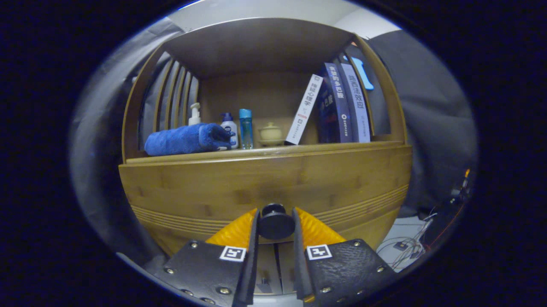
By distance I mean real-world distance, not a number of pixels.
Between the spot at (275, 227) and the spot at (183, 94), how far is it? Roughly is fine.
~508 mm
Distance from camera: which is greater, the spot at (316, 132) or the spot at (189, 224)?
The spot at (316, 132)
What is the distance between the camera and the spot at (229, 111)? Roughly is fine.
~492 mm
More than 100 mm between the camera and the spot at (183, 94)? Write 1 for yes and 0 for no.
1
